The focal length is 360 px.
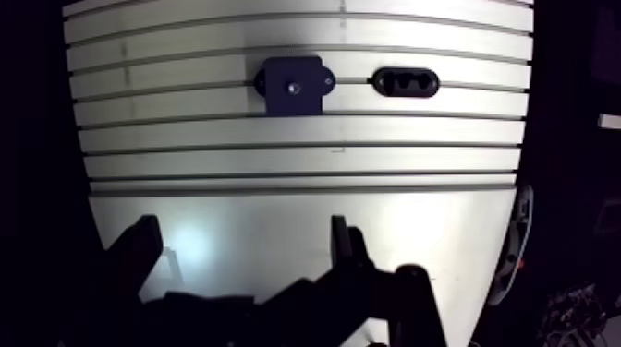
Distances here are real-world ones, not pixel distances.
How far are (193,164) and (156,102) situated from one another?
120mm

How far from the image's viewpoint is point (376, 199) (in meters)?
0.578

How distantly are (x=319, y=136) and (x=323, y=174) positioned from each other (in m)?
0.066

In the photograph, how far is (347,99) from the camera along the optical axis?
1.716 feet

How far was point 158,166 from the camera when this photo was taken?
0.564 m

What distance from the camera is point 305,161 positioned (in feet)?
1.844

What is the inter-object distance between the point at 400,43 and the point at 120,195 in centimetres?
53.5

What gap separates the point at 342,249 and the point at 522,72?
0.546m

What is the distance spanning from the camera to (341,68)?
0.504 meters

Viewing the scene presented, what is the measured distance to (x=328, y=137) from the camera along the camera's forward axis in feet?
1.792

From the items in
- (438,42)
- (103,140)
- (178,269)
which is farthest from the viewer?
(178,269)

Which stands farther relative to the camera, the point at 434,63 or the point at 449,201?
the point at 449,201

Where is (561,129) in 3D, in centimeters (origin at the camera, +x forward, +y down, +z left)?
(149.9, -28.2, -134.1)

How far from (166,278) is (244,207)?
0.235 metres

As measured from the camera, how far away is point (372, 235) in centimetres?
60.4

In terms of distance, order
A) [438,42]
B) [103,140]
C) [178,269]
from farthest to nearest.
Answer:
[178,269]
[103,140]
[438,42]

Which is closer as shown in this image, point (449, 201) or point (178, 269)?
point (449, 201)

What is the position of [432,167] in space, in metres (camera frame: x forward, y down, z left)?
(0.567, -0.026, -0.209)

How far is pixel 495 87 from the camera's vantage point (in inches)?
20.29

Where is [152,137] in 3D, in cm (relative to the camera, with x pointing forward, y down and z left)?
(54.3, -7.5, 25.6)

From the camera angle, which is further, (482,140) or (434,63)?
(482,140)

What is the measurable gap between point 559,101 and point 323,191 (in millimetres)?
1586

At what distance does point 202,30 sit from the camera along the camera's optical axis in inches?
18.80
